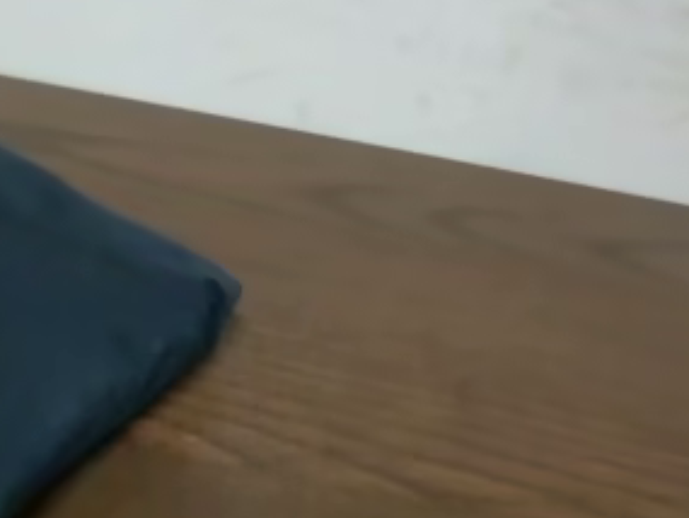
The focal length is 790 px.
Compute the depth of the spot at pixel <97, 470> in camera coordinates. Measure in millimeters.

307 millimeters.

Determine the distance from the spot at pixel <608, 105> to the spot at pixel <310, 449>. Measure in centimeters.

38.1 centimeters.

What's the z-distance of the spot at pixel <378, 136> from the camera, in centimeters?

61.6 centimeters.

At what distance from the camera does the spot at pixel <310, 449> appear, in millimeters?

337 millimeters.

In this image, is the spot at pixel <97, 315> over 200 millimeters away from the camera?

Yes.

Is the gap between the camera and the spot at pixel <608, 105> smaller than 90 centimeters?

Yes.

